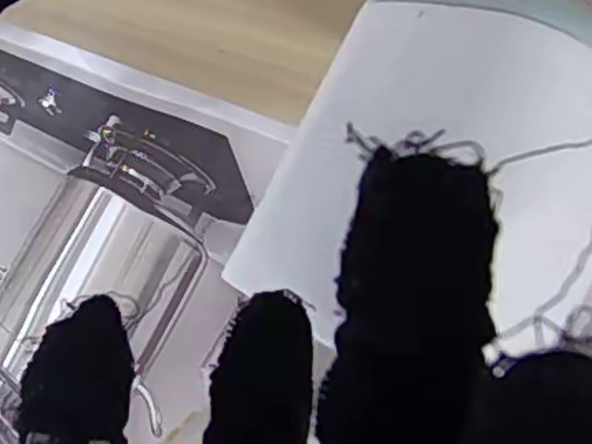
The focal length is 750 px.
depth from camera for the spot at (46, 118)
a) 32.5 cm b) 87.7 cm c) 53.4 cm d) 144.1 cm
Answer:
b
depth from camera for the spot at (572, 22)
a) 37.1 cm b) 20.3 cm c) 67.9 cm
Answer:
b
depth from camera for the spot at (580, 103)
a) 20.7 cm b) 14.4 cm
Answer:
a
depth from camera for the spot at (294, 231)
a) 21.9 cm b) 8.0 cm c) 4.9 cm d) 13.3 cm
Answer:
a
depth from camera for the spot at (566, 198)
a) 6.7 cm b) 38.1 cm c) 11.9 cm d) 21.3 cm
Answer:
d
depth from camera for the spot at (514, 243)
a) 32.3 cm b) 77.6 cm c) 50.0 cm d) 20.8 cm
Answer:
d
